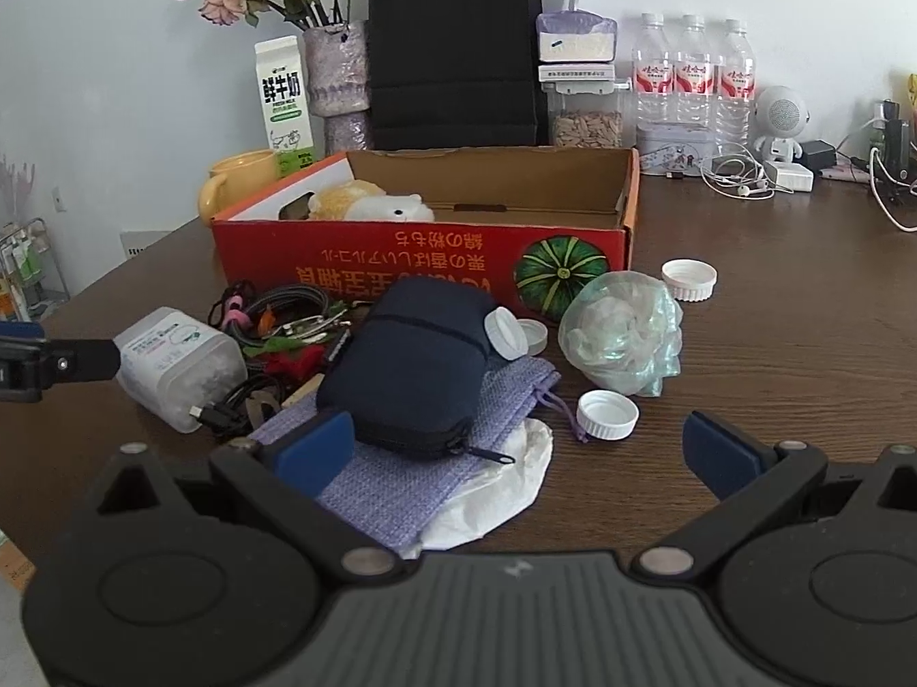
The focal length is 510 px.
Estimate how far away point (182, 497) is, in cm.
6.0
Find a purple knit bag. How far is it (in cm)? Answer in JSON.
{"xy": [409, 476], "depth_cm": 19.8}
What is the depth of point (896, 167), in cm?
61.8
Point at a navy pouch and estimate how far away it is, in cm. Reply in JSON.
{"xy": [416, 367], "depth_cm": 22.8}
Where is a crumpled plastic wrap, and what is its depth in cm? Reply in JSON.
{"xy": [621, 334], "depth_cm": 24.2}
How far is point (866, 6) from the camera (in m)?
0.573
